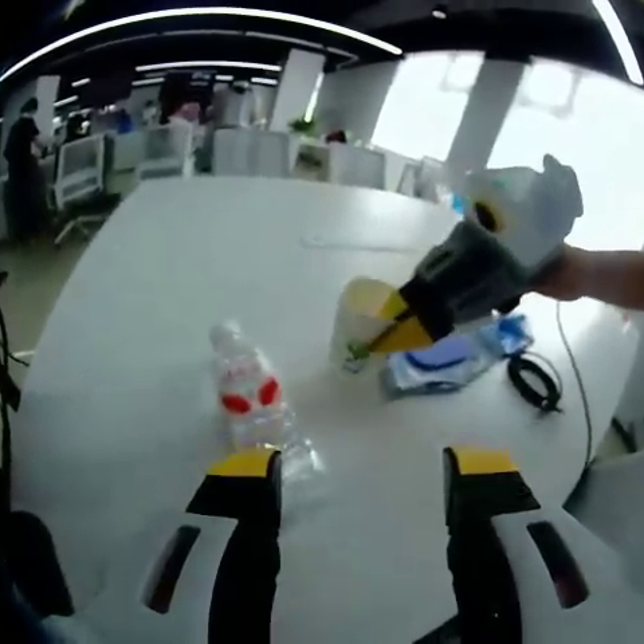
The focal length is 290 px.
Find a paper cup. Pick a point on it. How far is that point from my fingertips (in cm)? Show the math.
Where the fingertips would meet: at (348, 440), depth ≈ 12.4 cm
Paper cup: at (358, 325), depth ≈ 22.5 cm
Forward = object depth - fingertip depth = 22.5 - 12.4 = 10.1 cm
Right of the fingertips ≈ 0.6 cm
Down from the fingertips ≈ -5.5 cm
Straight-line distance = sqrt(forward^2 + right^2 + down^2) = sqrt(10.1^2 + 0.6^2 + (-5.5)^2) = 11.5 cm
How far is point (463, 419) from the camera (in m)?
0.300
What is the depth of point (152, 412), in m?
0.203
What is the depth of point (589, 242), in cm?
168.1
